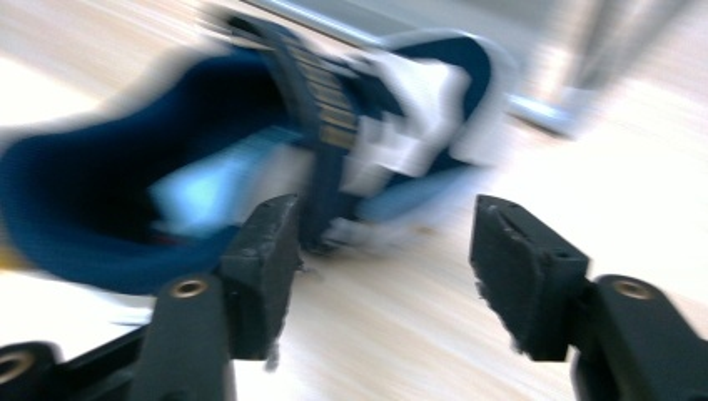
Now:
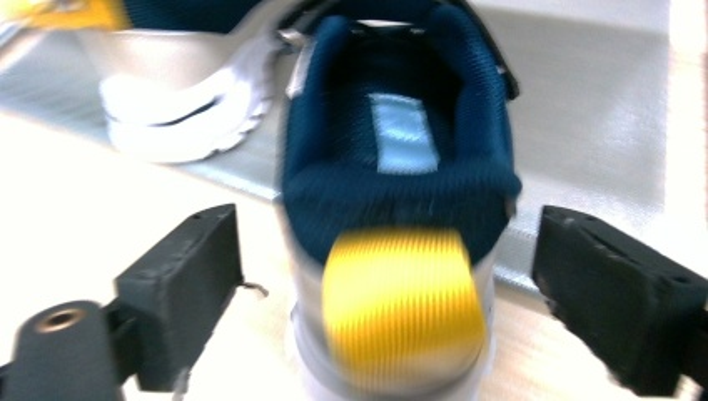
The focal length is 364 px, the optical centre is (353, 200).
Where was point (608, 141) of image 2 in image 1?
out of view
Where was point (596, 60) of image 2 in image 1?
out of view
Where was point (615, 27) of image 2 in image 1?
out of view
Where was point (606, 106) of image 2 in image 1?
out of view
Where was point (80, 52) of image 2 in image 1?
out of view
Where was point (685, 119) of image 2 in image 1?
out of view
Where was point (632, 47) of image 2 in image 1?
out of view
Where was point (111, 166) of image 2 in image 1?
out of view
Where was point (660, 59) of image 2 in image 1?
out of view
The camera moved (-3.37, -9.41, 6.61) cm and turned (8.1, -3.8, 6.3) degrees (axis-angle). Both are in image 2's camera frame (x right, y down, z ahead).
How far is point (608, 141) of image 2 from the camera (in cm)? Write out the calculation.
Same point in image 1: out of view, so can't triangulate
Estimated depth: about 19.0 cm
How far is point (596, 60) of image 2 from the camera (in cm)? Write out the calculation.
Same point in image 1: out of view, so can't triangulate
Estimated depth: about 21.6 cm
